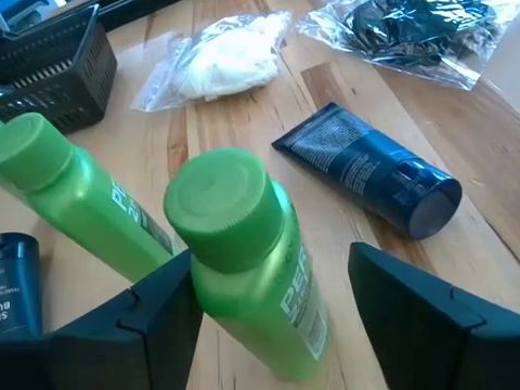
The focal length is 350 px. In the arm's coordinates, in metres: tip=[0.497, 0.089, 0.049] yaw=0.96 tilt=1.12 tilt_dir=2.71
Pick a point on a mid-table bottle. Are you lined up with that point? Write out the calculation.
Mid-table bottle: pixel (255, 270)
Going straight down, the gripper lands at: (284, 254)
Error right in the picture: about 0.000 m
Error up in the picture: about -0.022 m
Picture right, in the arm's axes = (cos(yaw), sin(yaw)) = (cos(0.96), sin(0.96)) = (0.574, 0.819)
Picture up, in the arm's axes = (-sin(yaw), cos(yaw)) = (-0.819, 0.574)
Move = error right * picture right + error up * picture up = 0.000 * (0.574, 0.819) + (-0.022) * (-0.819, 0.574) = (0.018, -0.013) m
New position = tip + move = (0.497, 0.089) + (0.018, -0.013) = (0.515, 0.076) m
Length of the move = sqrt(0.018^2 + (-0.013)^2) = 0.022 m
Lined up (within 0.02 m)? 0.022 >= 0.02, so no
